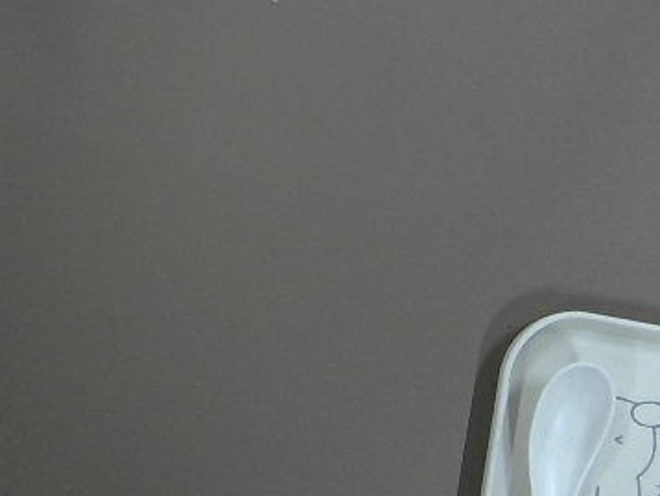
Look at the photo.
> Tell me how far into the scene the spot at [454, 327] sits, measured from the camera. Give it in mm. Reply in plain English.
In this image, the depth of the spot at [454, 327] is roughly 400 millimeters.
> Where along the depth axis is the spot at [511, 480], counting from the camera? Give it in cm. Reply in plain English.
Relative to the camera, the spot at [511, 480] sits at a depth of 40 centimeters.
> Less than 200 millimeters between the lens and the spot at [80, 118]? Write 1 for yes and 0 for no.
0
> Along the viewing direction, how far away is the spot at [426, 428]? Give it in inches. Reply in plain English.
From the viewpoint of this photo, the spot at [426, 428] is 16 inches away.
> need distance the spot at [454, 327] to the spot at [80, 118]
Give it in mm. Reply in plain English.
The estimated distance from the spot at [80, 118] to the spot at [454, 327] is 193 millimeters.
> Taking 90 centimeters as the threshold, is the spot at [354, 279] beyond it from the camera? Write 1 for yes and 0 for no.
0
